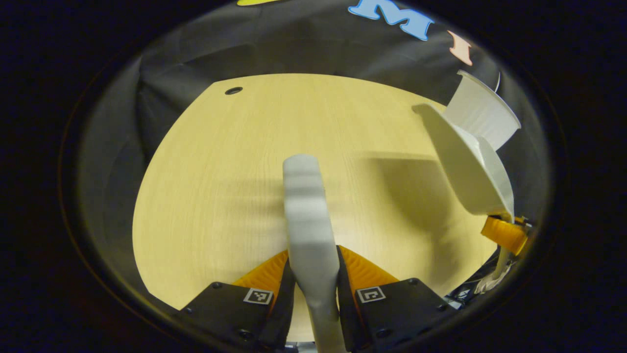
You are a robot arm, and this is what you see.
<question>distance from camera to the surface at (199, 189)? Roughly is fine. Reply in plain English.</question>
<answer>Depth: 19 cm.</answer>
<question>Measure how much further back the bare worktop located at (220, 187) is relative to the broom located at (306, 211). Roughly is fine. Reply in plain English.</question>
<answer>Approximately 8 cm.</answer>
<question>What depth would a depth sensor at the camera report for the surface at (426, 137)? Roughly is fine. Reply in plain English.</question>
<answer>Approximately 31 cm.</answer>
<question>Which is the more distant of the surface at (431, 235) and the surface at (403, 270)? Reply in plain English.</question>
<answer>The more distant is the surface at (431, 235).</answer>
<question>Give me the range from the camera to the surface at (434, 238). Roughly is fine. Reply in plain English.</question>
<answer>It's about 18 cm away.</answer>
